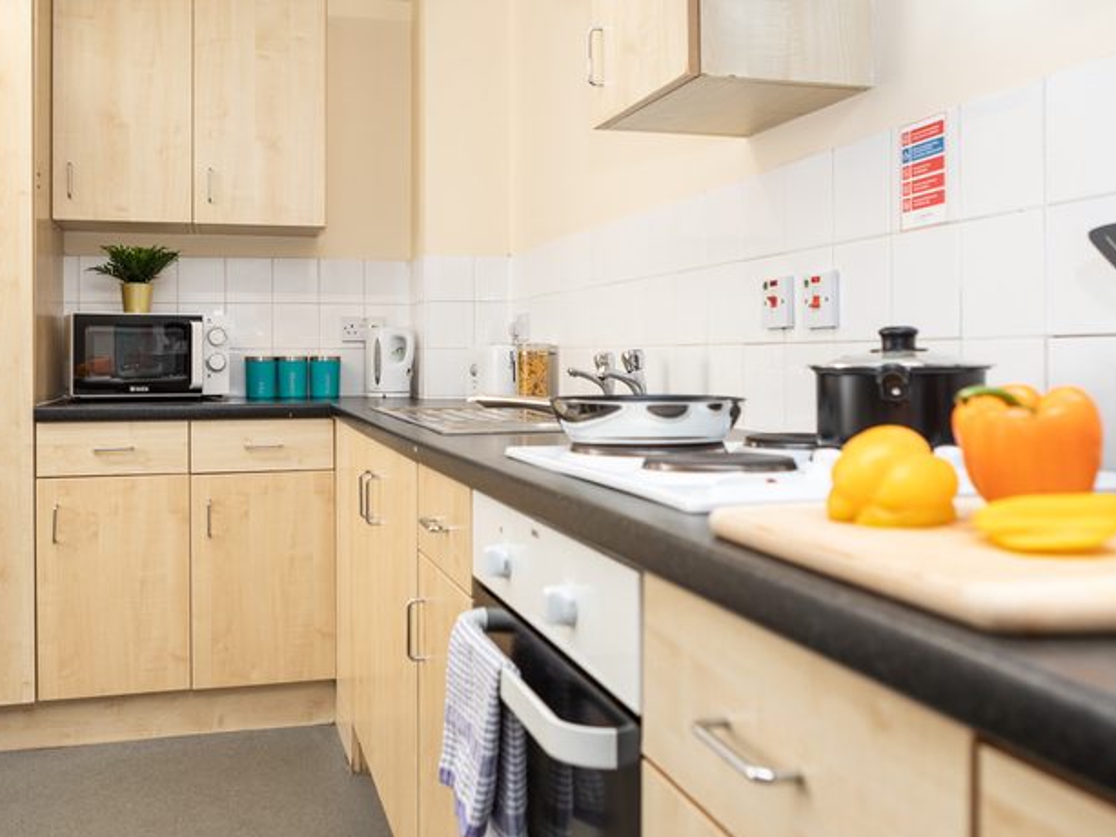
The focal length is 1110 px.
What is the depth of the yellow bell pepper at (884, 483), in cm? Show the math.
Endpoints: (829, 482), (959, 481)
Actual size ≈ 9.2 cm
Size in pixels = √((959 − 829)² + (482 − 481)²) = 130 px
Depth = focal length × actual size ÷ size in pixels = 1110 × 9.2 ÷ 130 = 78.6 cm
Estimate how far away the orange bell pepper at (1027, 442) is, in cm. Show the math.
Endpoints: (951, 432), (1104, 432)
Actual size ≈ 11.7 cm
Size in pixels = 1104 − 951 = 153 px
Depth = focal length × actual size ÷ size in pixels = 1110 × 11.7 ÷ 153 = 84.9 cm
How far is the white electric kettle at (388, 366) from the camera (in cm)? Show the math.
Endpoints: (391, 325), (391, 397)
Actual size ≈ 22.8 cm
Size in pixels = 397 − 325 = 72 px
Depth = focal length × actual size ÷ size in pixels = 1110 × 22.8 ÷ 72 = 351.5 cm
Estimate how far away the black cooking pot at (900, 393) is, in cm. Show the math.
Endpoints: (809, 367), (990, 367)
Actual size ≈ 21.0 cm
Size in pixels = 990 − 809 = 181 px
Depth = focal length × actual size ÷ size in pixels = 1110 × 21.0 ÷ 181 = 128.8 cm
